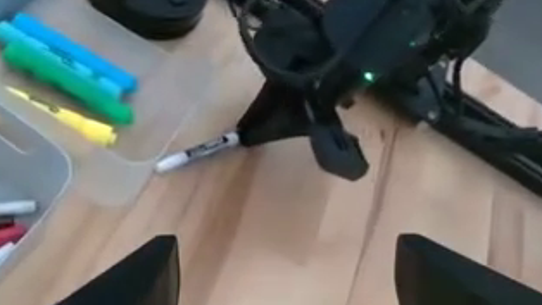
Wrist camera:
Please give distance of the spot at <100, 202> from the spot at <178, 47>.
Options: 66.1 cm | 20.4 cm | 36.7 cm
20.4 cm

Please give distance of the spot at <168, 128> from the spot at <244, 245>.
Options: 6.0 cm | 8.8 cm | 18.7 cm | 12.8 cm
12.8 cm

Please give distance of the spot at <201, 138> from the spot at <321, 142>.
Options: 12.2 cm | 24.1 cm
12.2 cm

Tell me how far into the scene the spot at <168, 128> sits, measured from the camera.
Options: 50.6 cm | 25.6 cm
50.6 cm

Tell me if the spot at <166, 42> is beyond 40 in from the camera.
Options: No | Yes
No

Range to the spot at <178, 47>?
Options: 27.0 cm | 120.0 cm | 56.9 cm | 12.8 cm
56.9 cm

